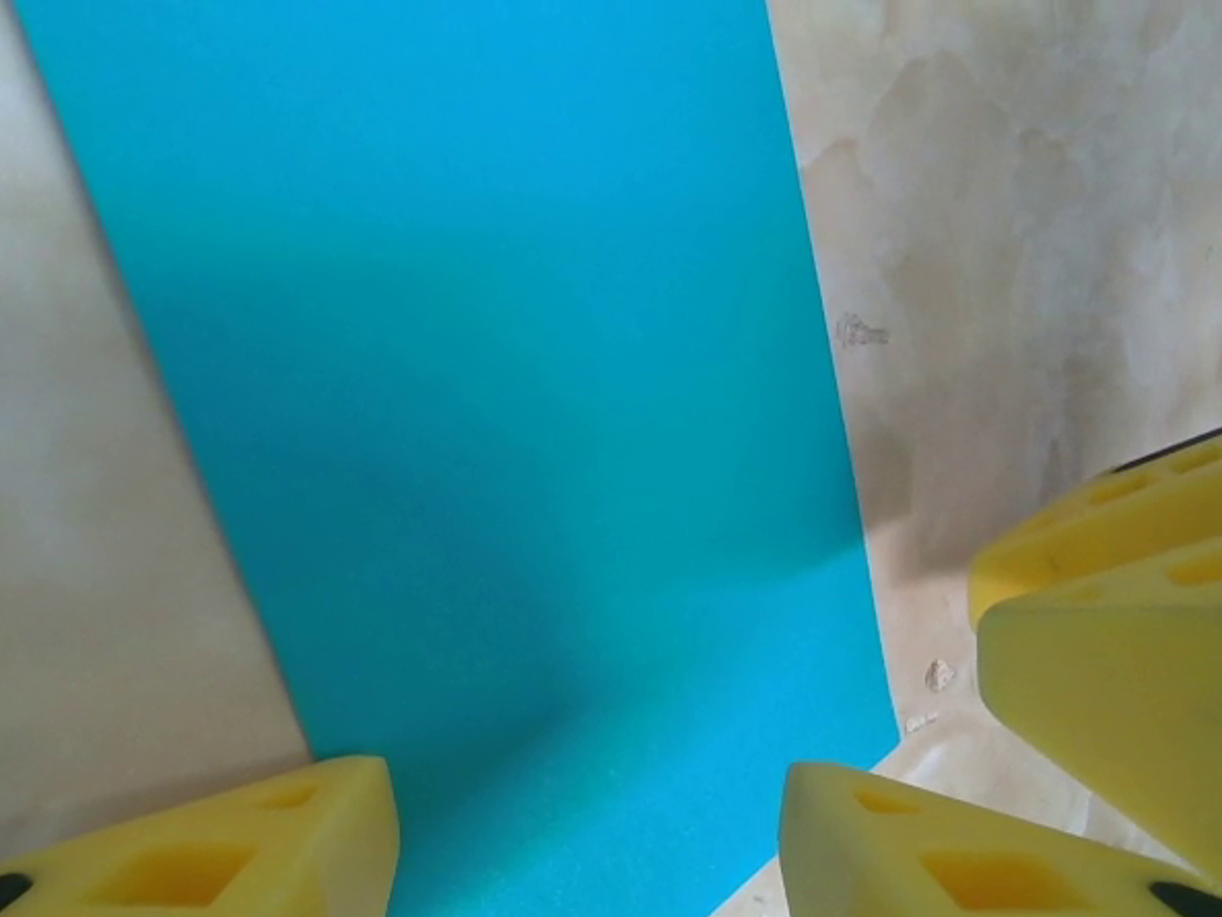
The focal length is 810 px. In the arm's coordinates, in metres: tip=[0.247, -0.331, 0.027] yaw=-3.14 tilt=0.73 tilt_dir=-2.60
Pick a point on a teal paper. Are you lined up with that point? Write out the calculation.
Teal paper: pixel (464, 262)
Spot straight below the gripper: (518, 756)
Gap right in the image ≈ -0.007 m
Gap up in the image ≈ 0.062 m
Image right, in the arm's axes = (cos(yaw), sin(yaw)) = (cos(-3.14), sin(-3.14)) = (-1.000, -0.002)
Image up, in the arm's axes = (-sin(yaw), cos(yaw)) = (0.002, -1.000)
Move = gap right * image right + gap up * image up = -0.007 * (-1.000, -0.002) + 0.062 * (0.002, -1.000) = (0.007, -0.062) m
Goal = tip + move = (0.247, -0.331) + (0.007, -0.062) = (0.254, -0.393) m
Length of the move = sqrt(0.007^2 + (-0.062)^2) = 0.062 m
Lined up (within 0.02 m)? 0.062 >= 0.02, so no
